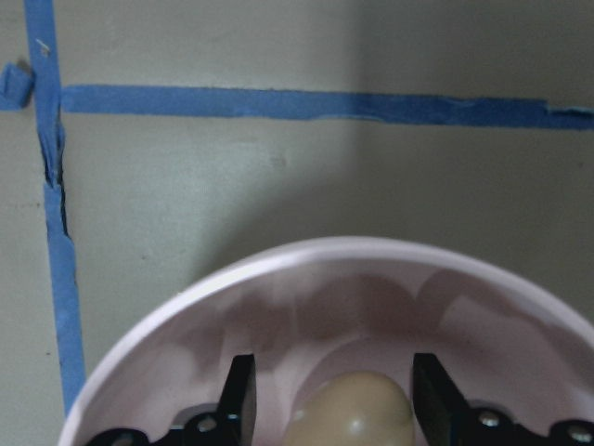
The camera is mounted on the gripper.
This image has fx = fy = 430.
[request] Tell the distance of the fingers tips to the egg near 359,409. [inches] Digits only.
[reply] 0.6
